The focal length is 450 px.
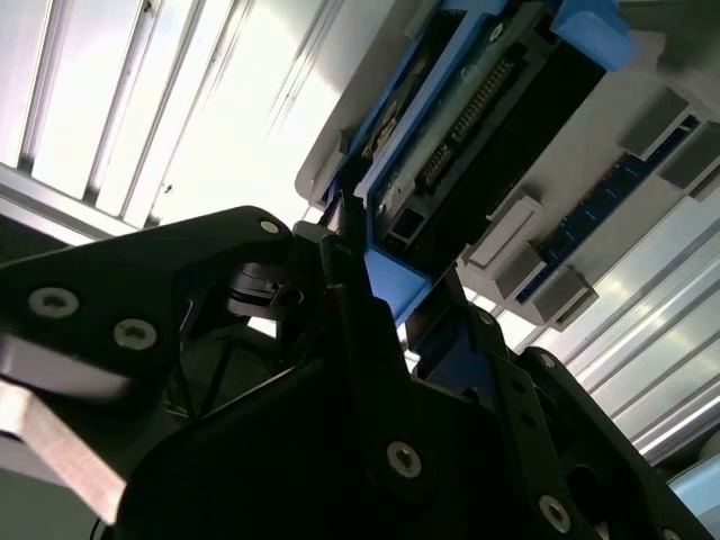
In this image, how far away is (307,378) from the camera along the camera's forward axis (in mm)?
80

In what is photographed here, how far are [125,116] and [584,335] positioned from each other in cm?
35.1

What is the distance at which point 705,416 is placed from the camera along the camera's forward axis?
0.387 m

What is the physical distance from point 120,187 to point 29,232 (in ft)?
0.259

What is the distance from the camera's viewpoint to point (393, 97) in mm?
192

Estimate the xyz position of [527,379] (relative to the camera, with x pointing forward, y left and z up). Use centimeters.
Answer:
(9.7, -3.7, -2.4)

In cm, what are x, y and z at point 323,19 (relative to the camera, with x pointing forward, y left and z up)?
(23.3, 1.8, 13.0)

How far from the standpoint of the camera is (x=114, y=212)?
29.0cm

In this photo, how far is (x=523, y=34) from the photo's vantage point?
0.324 ft

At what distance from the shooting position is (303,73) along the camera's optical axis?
246 mm

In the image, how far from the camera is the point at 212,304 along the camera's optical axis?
101 mm

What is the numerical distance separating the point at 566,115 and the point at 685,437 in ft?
1.419

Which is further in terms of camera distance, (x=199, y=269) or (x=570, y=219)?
(x=570, y=219)

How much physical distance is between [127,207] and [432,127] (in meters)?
0.236

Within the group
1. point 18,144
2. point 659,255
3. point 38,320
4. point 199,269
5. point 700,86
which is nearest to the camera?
point 38,320

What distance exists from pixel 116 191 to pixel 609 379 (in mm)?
396

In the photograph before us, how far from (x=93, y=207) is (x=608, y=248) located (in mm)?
338

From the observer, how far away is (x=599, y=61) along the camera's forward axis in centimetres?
9.0

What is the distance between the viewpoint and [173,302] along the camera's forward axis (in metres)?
0.075

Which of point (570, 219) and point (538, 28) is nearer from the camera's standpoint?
point (538, 28)

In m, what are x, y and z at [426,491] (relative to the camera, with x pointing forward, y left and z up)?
(0.061, -0.009, -0.031)

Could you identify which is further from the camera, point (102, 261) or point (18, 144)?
point (18, 144)

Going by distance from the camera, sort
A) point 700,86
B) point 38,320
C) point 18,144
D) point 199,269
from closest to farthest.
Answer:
point 38,320 < point 199,269 < point 700,86 < point 18,144
